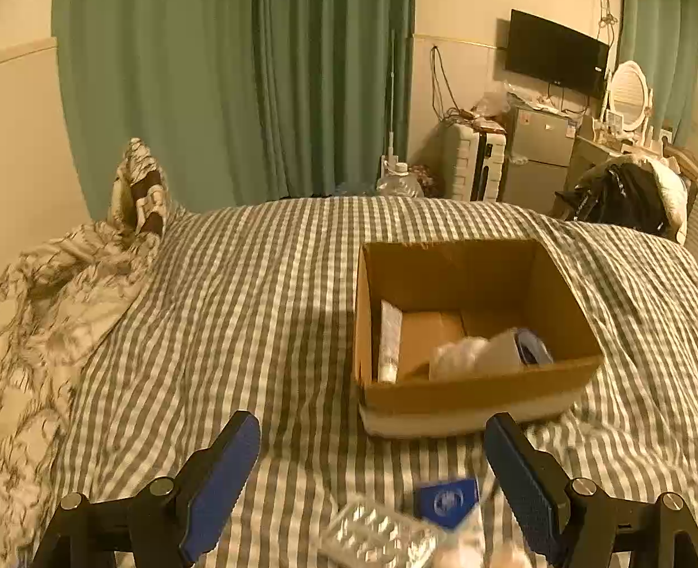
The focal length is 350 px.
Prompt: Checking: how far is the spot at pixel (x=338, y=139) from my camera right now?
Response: Roughly 198.1 cm.

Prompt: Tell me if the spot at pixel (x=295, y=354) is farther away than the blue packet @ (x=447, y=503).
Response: Yep.

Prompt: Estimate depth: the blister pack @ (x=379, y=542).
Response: Roughly 22.0 cm.

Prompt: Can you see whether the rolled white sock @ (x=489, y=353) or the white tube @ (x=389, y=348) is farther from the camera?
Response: The white tube.

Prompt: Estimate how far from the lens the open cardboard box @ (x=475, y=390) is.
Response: Roughly 25.2 cm.

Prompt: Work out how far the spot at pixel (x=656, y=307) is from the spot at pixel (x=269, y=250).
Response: Roughly 66.3 cm.

